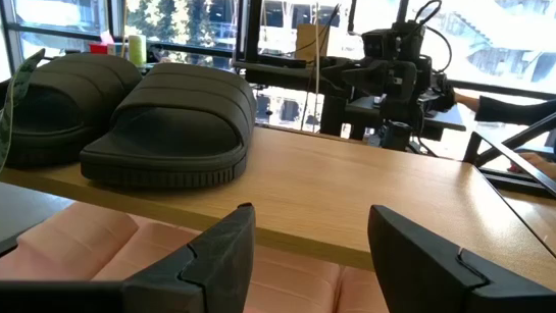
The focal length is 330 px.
* **camera-to-point column 59, row 19 distance:** 314.8 cm
* **farther-by point column 492, row 212 vs point column 217, row 232:** 14.5 cm
* **point column 434, row 114 vs point column 265, row 215 closest:** Point column 265, row 215
* **closer: point column 513, row 222 or point column 404, row 291:** Point column 404, row 291
* **dist point column 59, row 19 to point column 434, row 114:** 352.9 cm
